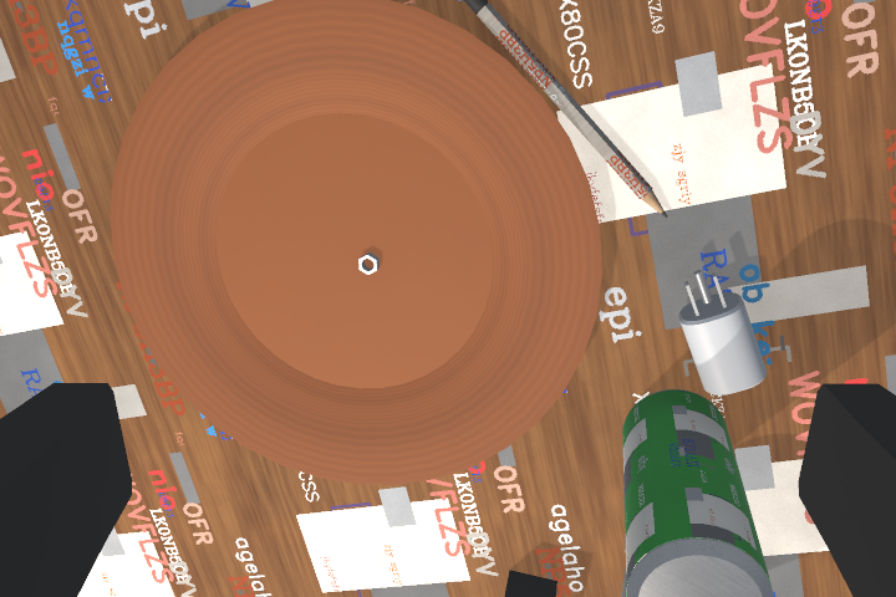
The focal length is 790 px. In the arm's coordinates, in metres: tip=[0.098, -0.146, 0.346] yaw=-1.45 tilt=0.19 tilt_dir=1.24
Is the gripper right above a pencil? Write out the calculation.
Pencil: at (565, 102)
Where the gripper would land: (569, 140)
Gap right in the picture: about -0.002 m
Gap up in the picture: about 0.015 m
Picture right, in the arm's axes = (cos(yaw), sin(yaw)) = (cos(-1.45), sin(-1.45)) = (0.121, -0.993)
Picture up, in the arm's axes = (-sin(yaw), cos(yaw)) = (0.993, 0.121)
Move = gap right * picture right + gap up * picture up = -0.002 * (0.121, -0.993) + 0.015 * (0.993, 0.121) = (0.015, 0.004) m
Target = tip + move = (0.098, -0.146) + (0.015, 0.004) = (0.113, -0.142) m
Length of the move = sqrt(0.015^2 + 0.004^2) = 0.016 m
Lined up (within 0.02 m)? 0.016 < 0.02, so yes
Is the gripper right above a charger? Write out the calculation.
Charger: at (721, 340)
Where the gripper would land: (569, 140)
Gap right in the picture: about 0.075 m
Gap up in the picture: about -0.088 m
Picture right, in the arm's axes = (cos(yaw), sin(yaw)) = (cos(-1.45), sin(-1.45)) = (0.121, -0.993)
Picture up, in the arm's axes = (-sin(yaw), cos(yaw)) = (0.993, 0.121)
Move = gap right * picture right + gap up * picture up = 0.075 * (0.121, -0.993) + (-0.088) * (0.993, 0.121) = (-0.078, -0.085) m
Target = tip + move = (0.098, -0.146) + (-0.078, -0.085) = (0.020, -0.231) m
Length of the move = sqrt((-0.078)^2 + (-0.085)^2) = 0.115 m
Lined up (within 0.02 m)? 0.115 >= 0.02, so no
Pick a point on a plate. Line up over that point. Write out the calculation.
Plate: at (332, 182)
Where the gripper would land: (569, 140)
Gap right in the picture: about -0.118 m
Gap up in the picture: about -0.026 m
Picture right, in the arm's axes = (cos(yaw), sin(yaw)) = (cos(-1.45), sin(-1.45)) = (0.121, -0.993)
Picture up, in the arm's axes = (-sin(yaw), cos(yaw)) = (0.993, 0.121)
Move = gap right * picture right + gap up * picture up = -0.118 * (0.121, -0.993) + (-0.026) * (0.993, 0.121) = (-0.040, 0.114) m
Target = tip + move = (0.098, -0.146) + (-0.040, 0.114) = (0.058, -0.032) m
Length of the move = sqrt((-0.040)^2 + 0.114^2) = 0.121 m
Lined up already (within 0.02 m)? 0.121 >= 0.02, so no
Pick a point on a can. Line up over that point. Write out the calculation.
Can: at (686, 504)
Where the gripper would land: (569, 140)
Gap right in the picture: about 0.056 m
Gap up in the picture: about -0.127 m
Picture right, in the arm's axes = (cos(yaw), sin(yaw)) = (cos(-1.45), sin(-1.45)) = (0.121, -0.993)
Picture up, in the arm's axes = (-sin(yaw), cos(yaw)) = (0.993, 0.121)
Move = gap right * picture right + gap up * picture up = 0.056 * (0.121, -0.993) + (-0.127) * (0.993, 0.121) = (-0.119, -0.071) m
Target = tip + move = (0.098, -0.146) + (-0.119, -0.071) = (-0.021, -0.217) m
Length of the move = sqrt((-0.119)^2 + (-0.071)^2) = 0.139 m
Lined up already (within 0.02 m)? 0.139 >= 0.02, so no
